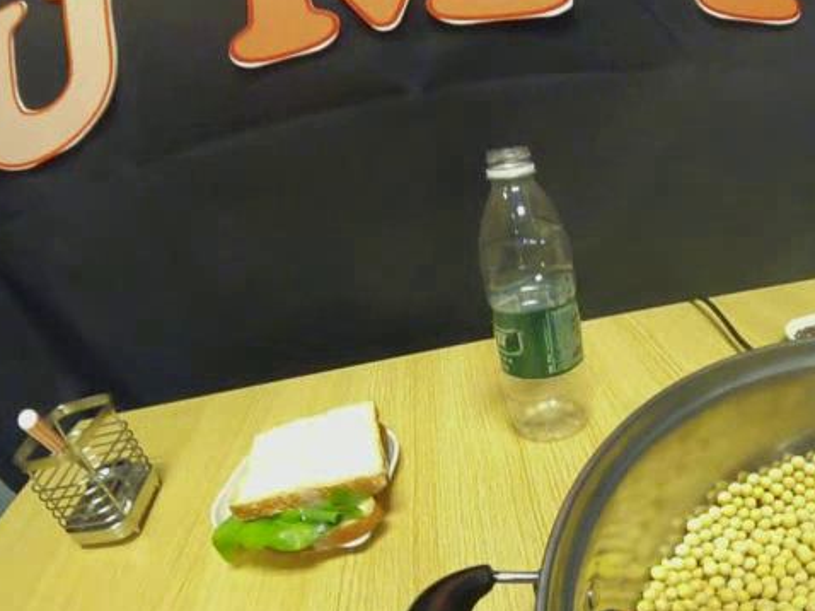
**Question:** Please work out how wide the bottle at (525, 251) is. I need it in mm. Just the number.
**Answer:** 56

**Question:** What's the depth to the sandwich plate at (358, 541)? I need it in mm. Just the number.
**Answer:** 318

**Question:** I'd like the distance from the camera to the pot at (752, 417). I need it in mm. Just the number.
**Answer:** 216

